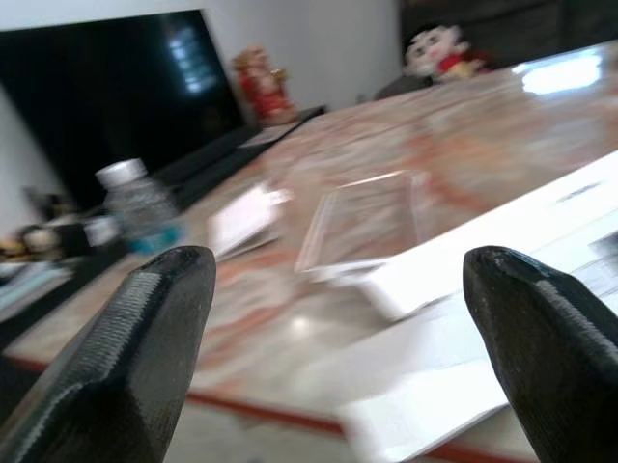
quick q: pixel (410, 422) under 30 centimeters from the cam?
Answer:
Yes.
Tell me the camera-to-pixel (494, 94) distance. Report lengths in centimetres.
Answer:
78.5 centimeters.
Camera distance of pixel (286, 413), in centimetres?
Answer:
23.3 centimeters.
